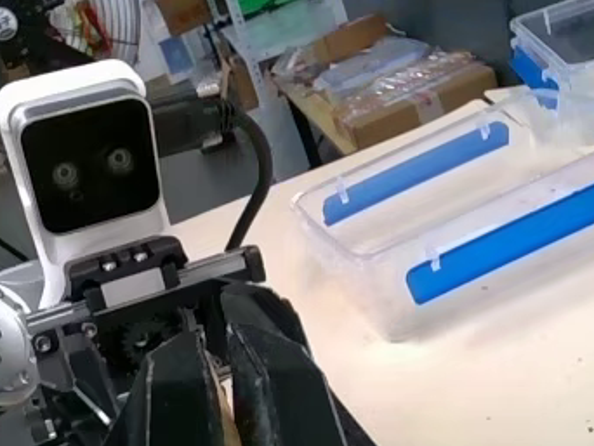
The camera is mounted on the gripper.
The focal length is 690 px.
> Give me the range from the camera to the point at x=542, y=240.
45.4 cm
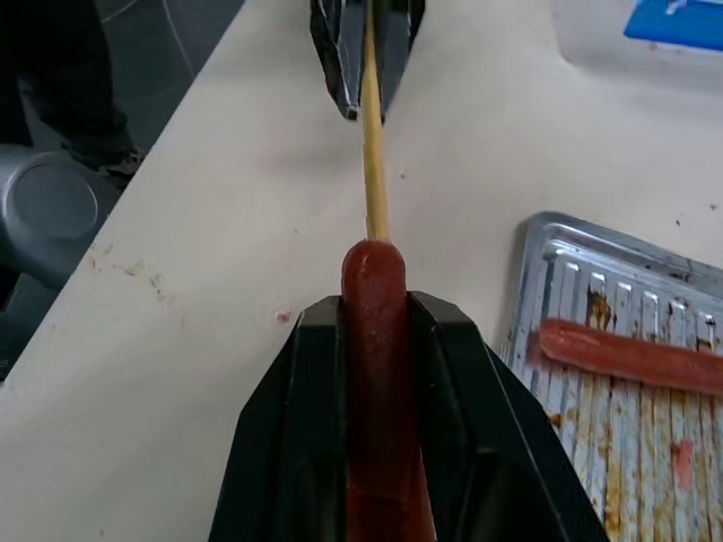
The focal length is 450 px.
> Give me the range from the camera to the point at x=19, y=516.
13.9 cm
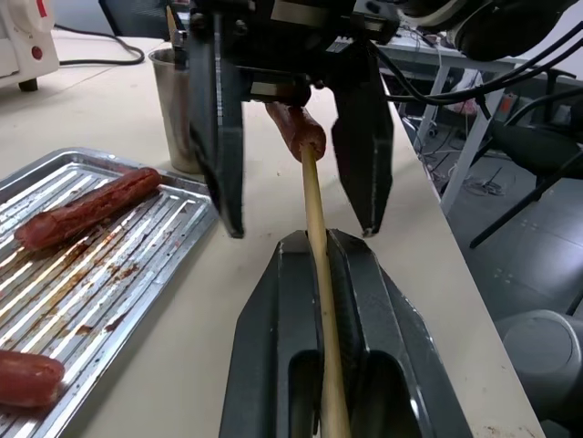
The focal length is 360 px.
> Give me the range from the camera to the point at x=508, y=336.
33.2 cm
